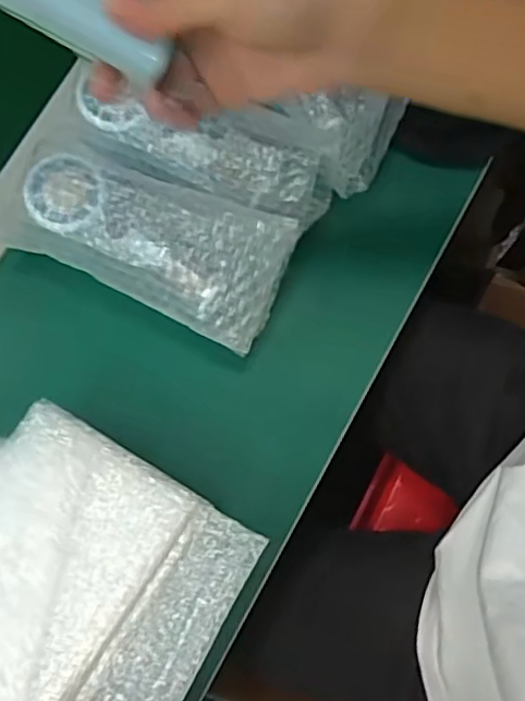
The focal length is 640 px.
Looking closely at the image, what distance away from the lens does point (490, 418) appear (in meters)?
0.551

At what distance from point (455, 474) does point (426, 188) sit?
9.99 inches

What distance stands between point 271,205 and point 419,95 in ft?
0.410

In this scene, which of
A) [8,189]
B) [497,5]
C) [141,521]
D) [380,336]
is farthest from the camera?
[380,336]

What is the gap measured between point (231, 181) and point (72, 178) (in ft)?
0.355

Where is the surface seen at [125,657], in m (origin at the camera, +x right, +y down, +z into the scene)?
(-0.083, 0.189, 0.377)

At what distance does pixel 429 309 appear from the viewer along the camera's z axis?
575mm

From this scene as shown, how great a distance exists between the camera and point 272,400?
500 mm

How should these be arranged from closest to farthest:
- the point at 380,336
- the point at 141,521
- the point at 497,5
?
the point at 497,5 < the point at 141,521 < the point at 380,336

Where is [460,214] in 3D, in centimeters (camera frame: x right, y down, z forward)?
(15.9, -10.6, 52.3)

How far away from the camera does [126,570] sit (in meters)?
0.378

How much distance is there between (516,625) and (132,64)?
0.394 metres

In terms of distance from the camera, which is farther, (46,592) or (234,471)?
(234,471)

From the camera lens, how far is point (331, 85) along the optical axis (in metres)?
0.372

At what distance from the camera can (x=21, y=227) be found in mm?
460

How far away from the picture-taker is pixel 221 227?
438 millimetres

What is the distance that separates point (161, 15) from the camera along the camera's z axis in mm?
330

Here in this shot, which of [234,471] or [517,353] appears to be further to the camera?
[517,353]

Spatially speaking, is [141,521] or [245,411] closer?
[141,521]

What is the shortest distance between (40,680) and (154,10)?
1.199 ft

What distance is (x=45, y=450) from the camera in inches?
15.73

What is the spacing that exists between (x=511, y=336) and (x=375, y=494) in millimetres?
221

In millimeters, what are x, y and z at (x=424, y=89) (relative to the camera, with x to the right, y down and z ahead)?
(91, -143, 374)
